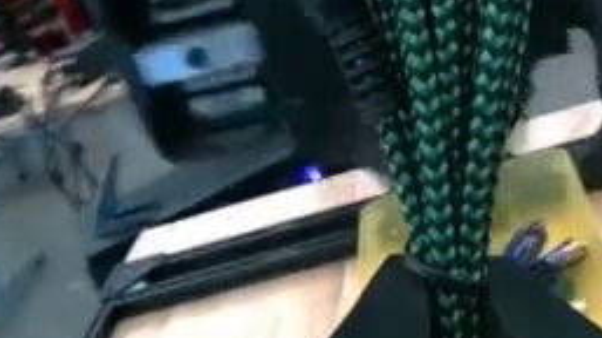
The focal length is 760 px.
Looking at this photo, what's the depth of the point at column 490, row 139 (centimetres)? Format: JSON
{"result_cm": 9.6}

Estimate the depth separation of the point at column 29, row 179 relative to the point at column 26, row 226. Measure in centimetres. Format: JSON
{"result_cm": 64.4}

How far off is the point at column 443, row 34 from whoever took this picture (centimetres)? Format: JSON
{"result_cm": 9.6}

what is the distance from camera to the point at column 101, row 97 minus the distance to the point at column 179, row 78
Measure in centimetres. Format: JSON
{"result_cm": 199.9}

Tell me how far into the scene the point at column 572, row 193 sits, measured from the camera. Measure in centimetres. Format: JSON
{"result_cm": 60.9}

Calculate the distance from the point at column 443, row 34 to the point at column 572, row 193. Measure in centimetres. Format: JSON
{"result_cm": 55.4}

